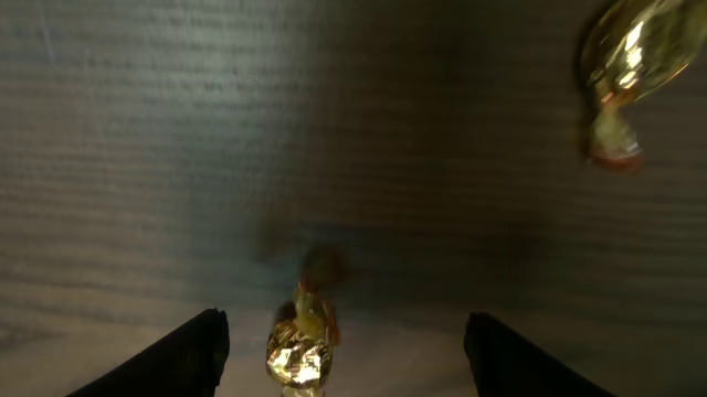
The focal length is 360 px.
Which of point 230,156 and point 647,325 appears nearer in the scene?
point 230,156

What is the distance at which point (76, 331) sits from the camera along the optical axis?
0.393 ft

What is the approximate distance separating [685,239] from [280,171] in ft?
0.418

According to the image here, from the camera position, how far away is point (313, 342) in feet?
0.348

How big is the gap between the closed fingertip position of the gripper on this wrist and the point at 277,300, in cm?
3.0

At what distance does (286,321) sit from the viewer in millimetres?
111

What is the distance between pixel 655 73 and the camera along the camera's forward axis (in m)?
0.085

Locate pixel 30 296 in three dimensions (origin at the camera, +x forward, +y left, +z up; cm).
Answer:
(11.5, 10.3, -3.0)

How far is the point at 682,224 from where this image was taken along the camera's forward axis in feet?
0.364

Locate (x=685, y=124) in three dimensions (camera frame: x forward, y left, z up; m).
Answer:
(0.101, -0.094, 0.022)

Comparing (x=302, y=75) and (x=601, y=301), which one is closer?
(x=302, y=75)

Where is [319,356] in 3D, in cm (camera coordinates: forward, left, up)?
(10.7, 0.9, -4.6)

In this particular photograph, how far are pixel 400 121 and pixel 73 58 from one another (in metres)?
0.086

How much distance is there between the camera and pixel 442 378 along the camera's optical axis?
12.9cm

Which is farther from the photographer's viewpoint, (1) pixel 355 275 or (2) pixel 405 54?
(1) pixel 355 275

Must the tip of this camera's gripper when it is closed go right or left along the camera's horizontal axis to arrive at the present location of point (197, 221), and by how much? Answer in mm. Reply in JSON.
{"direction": "left", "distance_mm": 46}

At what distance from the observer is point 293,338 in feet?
0.350

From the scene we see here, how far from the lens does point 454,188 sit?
0.347ft

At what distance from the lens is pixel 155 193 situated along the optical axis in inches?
4.12

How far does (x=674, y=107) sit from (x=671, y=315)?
72mm

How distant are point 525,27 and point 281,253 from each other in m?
0.092

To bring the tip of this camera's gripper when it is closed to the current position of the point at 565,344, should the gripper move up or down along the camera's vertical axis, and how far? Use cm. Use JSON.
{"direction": "down", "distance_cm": 1.9}

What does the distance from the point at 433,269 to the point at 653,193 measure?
6.9 centimetres

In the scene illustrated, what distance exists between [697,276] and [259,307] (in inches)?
5.65

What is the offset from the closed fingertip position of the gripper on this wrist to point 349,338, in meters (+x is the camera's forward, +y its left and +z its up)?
(0.023, 0.001, -0.016)
